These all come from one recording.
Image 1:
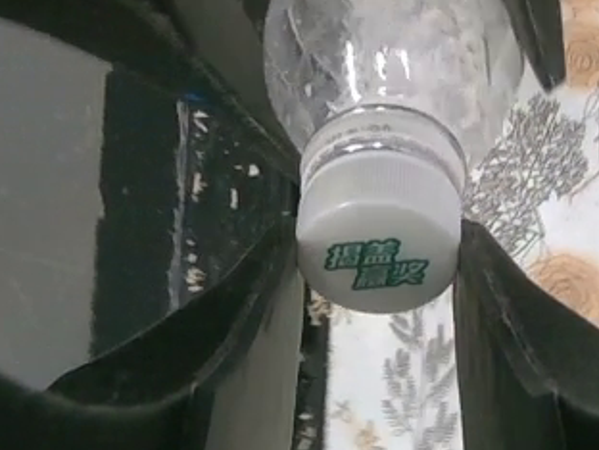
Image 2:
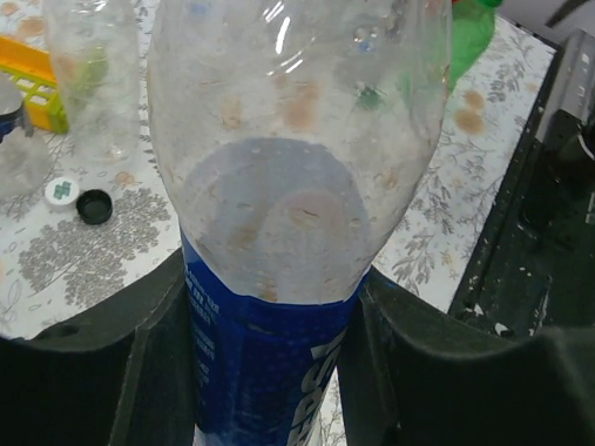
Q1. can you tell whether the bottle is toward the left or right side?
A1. Left.

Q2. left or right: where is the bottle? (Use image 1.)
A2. Right.

